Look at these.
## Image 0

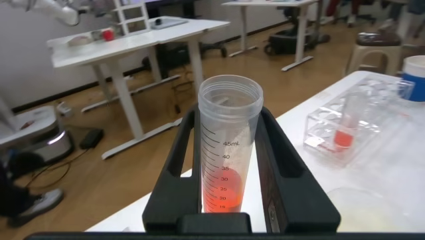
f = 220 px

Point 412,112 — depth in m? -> Approx. 0.46m.
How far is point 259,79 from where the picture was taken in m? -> Approx. 2.42m.
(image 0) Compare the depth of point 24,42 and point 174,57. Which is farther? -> Point 174,57.
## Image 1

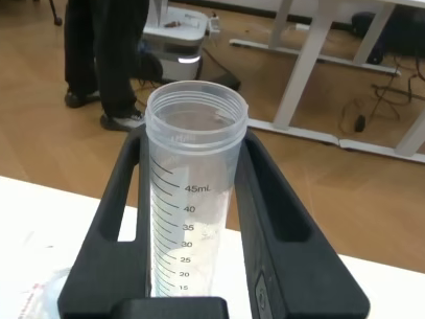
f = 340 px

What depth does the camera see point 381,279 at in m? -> Approx. 0.37m.
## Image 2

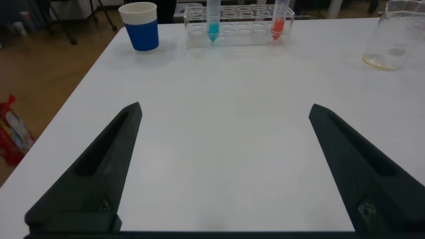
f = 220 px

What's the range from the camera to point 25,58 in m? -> Approx. 2.04m.
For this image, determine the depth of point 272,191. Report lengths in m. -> Approx. 0.24m.
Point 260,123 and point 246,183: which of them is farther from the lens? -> Point 260,123.
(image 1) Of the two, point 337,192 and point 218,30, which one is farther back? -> Point 218,30.
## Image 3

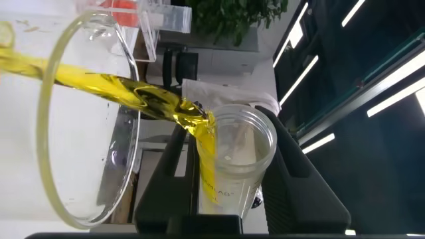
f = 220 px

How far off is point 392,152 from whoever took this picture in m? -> Approx. 2.90m.
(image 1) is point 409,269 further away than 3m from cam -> No.
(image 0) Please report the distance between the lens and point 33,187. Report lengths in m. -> Approx. 1.40m.
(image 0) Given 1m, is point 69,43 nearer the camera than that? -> No.
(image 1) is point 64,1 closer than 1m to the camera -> No.
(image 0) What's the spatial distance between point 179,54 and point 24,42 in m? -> Approx. 1.73m.
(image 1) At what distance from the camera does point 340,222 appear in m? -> Approx. 1.40m.
